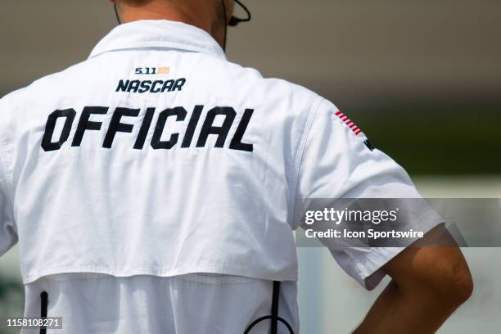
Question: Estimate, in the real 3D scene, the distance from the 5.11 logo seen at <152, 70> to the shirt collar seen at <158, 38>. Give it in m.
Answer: 0.07

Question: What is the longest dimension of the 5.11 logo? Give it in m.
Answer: 0.05

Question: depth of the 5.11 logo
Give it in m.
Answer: 2.03

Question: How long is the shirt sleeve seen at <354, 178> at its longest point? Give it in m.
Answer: 0.26

